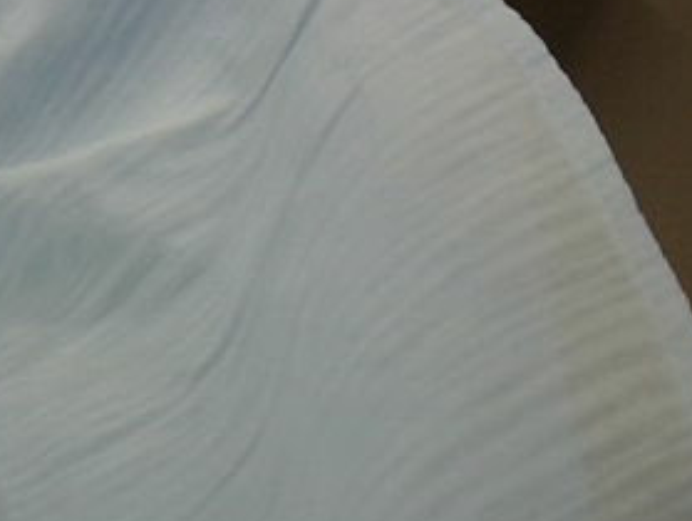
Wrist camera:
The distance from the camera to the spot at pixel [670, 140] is 30.1 centimetres.
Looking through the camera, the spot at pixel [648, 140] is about 30.1 centimetres away.
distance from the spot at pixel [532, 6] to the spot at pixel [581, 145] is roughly 10.7 centimetres
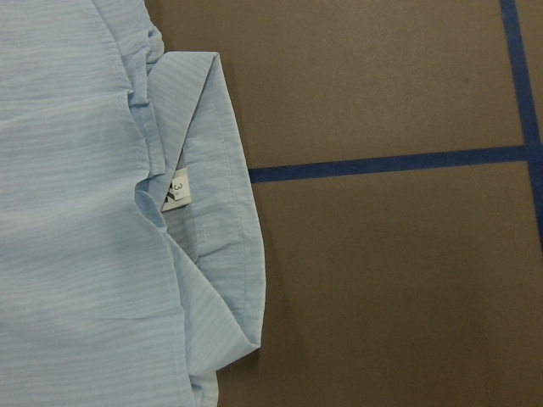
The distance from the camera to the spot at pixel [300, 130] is 26.3 centimetres.
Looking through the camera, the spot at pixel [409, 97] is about 25.7 centimetres away.
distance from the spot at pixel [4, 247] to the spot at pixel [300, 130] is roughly 21.9 centimetres
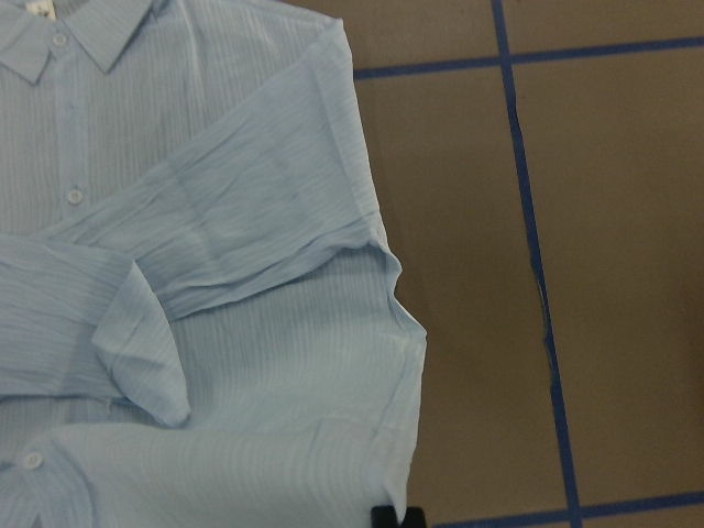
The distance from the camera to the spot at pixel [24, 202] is 44.5 centimetres.
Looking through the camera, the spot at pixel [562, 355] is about 43.3 centimetres away.
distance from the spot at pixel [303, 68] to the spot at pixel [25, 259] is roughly 29.4 centimetres
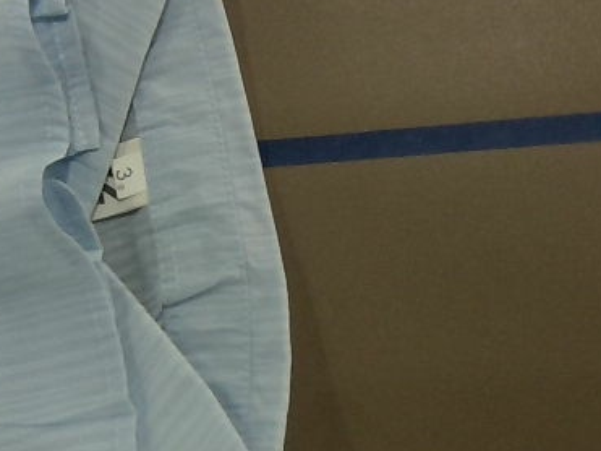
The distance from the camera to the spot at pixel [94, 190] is 26.5 centimetres.
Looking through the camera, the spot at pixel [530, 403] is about 23.8 centimetres away.
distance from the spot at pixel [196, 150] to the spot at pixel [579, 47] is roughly 13.5 centimetres
